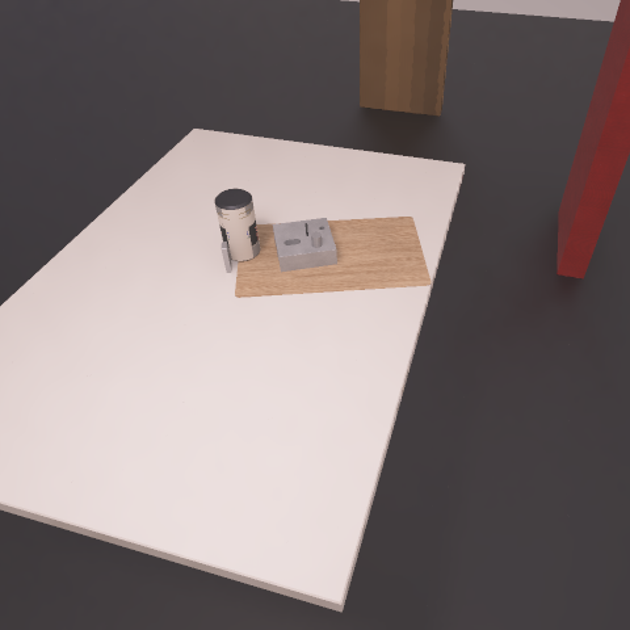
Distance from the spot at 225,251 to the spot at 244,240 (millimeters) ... 43 millimetres
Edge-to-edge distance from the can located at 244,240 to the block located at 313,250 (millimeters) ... 30 millimetres
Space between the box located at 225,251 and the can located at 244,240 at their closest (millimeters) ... 8 millimetres
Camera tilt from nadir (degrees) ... 46°
